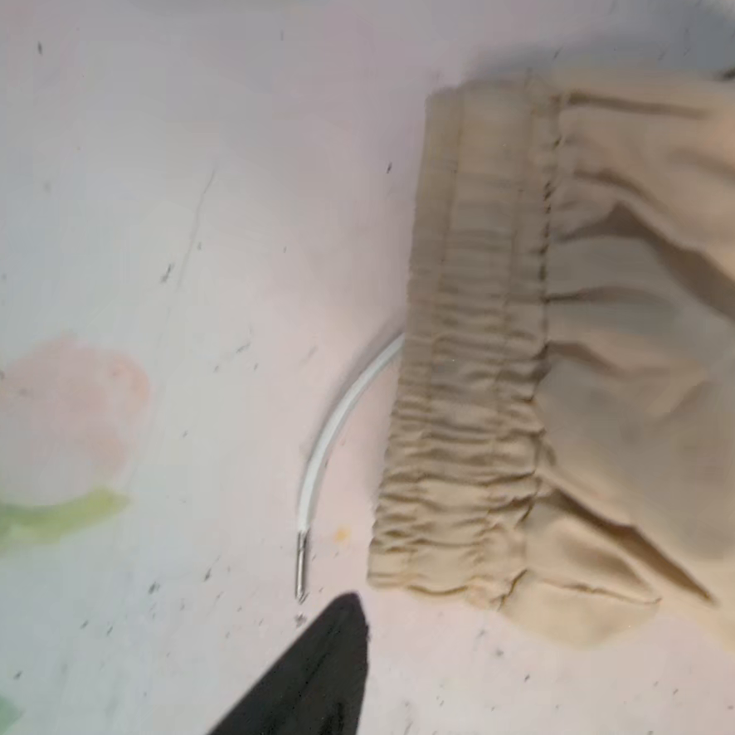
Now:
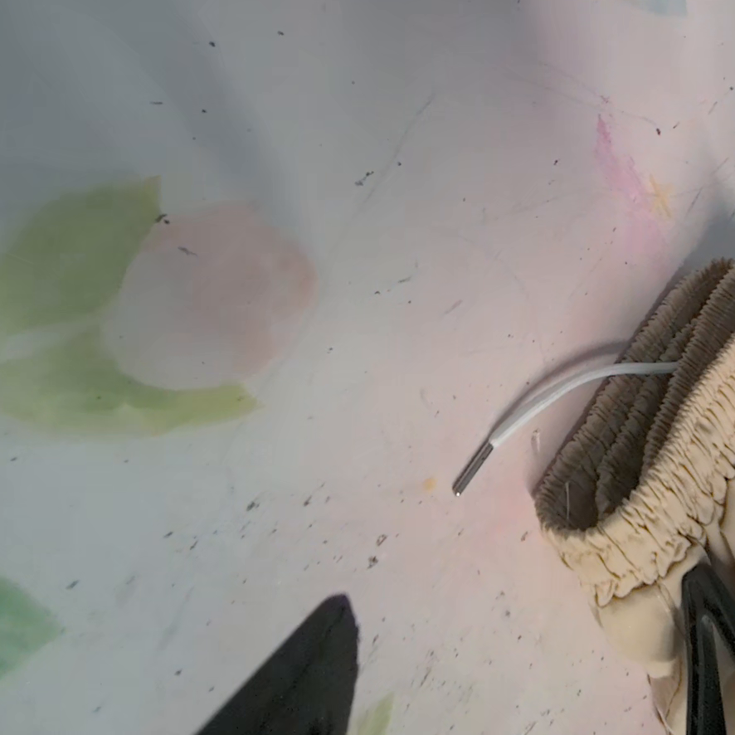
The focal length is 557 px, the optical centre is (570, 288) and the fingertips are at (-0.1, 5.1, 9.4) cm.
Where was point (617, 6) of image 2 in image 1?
out of view
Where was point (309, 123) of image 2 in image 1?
[96, 247]
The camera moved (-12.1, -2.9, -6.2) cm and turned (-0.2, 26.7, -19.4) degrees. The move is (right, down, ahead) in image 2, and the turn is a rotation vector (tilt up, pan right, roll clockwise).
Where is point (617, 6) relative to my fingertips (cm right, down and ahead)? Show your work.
Match in image 1: out of view, so can't triangulate
Depth ≈ 22.9 cm
Right of the camera ≈ 1.9 cm
Down from the camera ≈ -10.9 cm
Offset = (right, down, depth) − fingertips = (1.9, -10.9, 22.9) − (-0.1, 5.1, 9.4) = (2.0, -16.0, 13.5) cm
Is that point where the fingertips would close? no
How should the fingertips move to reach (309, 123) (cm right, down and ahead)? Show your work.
Match in image 1: (96, 247)
Lens distortion: small
Without the rotation = (96, 247) rotated by (0.2, -26.7, 19.4) degrees = (-631, -160)
Disparity in x = -631 − 309 = -940 px
Pixels from centre = -631 − 570 = -1201 px
Depth = (focal length × move right − pixels from centre × move ahead) ÷ disparity = (557 × (-12.1) − (-1201) × (-6.2)) ÷ (-940) = (-6739.7 − 7446.2) ÷ (-940) = -14185.9 ÷ (-940) = 15.1 cm
Right of the camera ≈ -7.1 cm
Down from the camera ≈ -4.2 cm
Offset = (right, down, depth) − fingertips = (-7.1, -4.2, 15.1) − (-0.1, 5.1, 9.4) = (-7.0, -9.3, 5.7) cm
Is that point where the fingertips would close? no
